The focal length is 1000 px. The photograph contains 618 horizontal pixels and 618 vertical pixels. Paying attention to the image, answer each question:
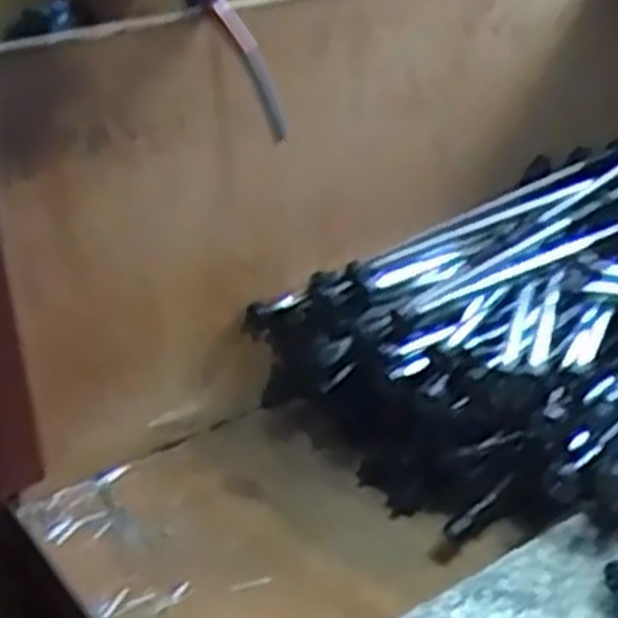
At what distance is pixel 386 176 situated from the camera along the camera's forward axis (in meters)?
0.792

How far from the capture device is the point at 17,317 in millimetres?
625

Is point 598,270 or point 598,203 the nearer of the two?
point 598,270

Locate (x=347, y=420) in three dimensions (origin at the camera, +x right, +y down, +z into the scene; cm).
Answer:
(2.7, 8.0, 72.5)

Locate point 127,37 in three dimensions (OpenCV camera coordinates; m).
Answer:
(-0.108, -0.162, 0.586)

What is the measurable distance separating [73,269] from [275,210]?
0.153 m

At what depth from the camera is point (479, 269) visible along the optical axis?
27.17 inches

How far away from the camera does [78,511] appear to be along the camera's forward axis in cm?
66.5

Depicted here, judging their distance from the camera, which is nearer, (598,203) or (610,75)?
(598,203)

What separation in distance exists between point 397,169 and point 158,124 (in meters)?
0.226

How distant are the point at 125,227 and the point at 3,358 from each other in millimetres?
115

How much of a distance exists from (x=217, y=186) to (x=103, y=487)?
0.742 ft

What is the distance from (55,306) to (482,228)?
31.8 cm

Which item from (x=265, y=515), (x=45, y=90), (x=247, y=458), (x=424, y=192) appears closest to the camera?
(x=45, y=90)

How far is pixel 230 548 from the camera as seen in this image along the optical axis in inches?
24.35

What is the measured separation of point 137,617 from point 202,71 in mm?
344

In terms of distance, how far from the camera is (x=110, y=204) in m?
0.624

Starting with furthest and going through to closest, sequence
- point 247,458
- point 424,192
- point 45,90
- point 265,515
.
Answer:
1. point 424,192
2. point 247,458
3. point 265,515
4. point 45,90

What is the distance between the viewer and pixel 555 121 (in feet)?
2.907

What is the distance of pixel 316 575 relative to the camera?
23.82 inches

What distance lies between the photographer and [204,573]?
23.71 inches

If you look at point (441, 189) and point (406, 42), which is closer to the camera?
point (406, 42)

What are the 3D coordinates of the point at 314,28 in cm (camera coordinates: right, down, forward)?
(0.4, -18.4, 65.5)
